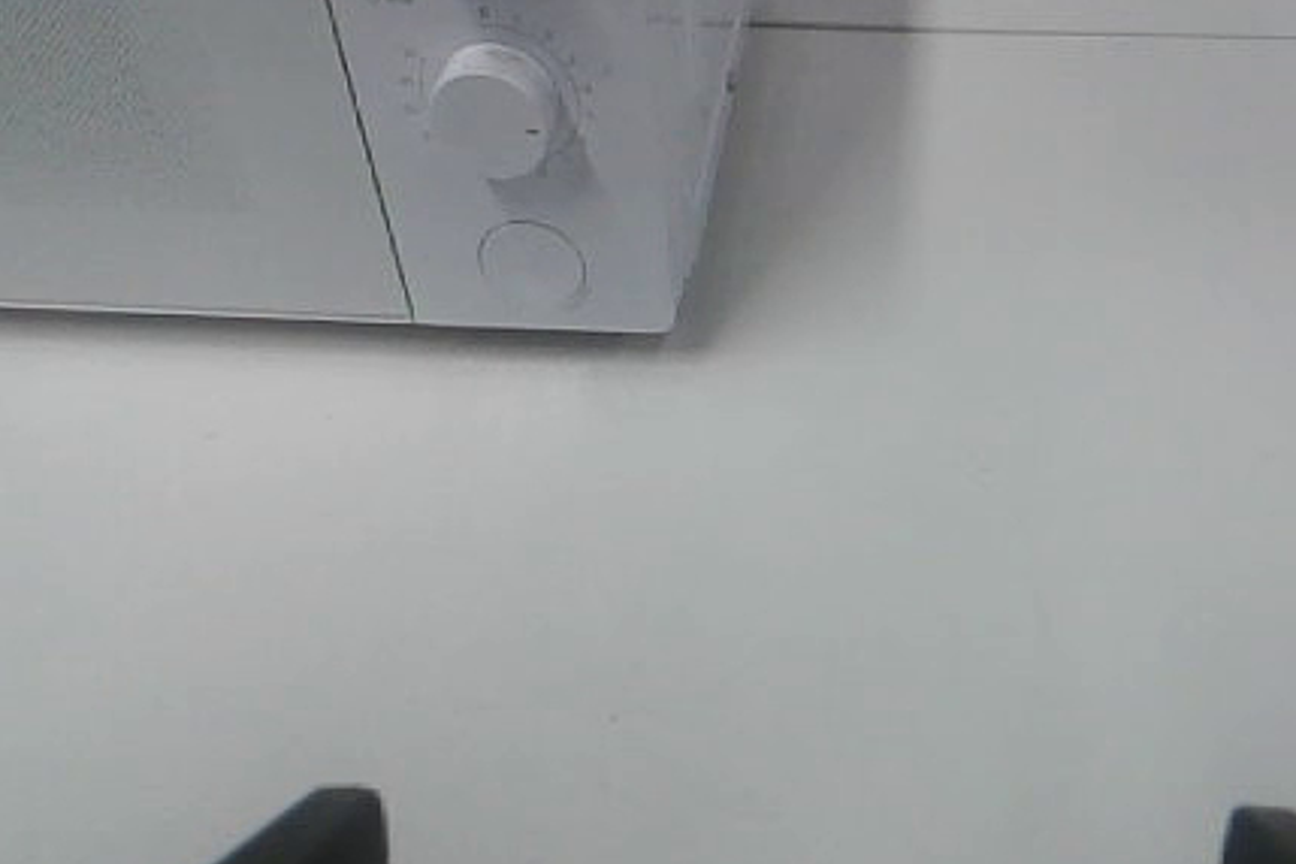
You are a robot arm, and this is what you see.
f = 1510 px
Between the microwave at column 234, row 80 and the image centre, which has the larger pixel x-coordinate, the object or the centre? Answer: the centre
Hit the microwave at column 234, row 80 sideways toward the nearest side edge of the frame. Which way is that, right or left? Answer: left
